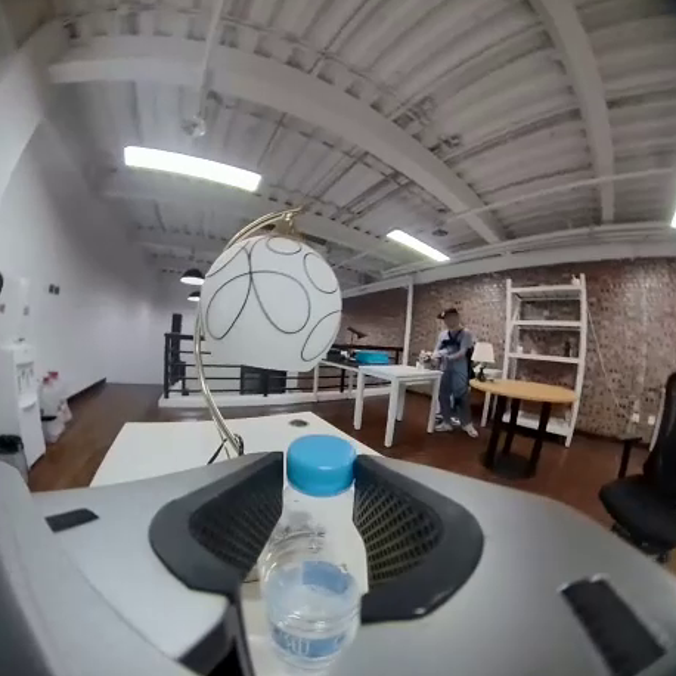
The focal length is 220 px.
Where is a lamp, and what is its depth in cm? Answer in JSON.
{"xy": [269, 301], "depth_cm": 14.1}
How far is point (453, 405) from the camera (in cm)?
258.0
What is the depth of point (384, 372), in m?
2.25
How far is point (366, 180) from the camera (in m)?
2.35
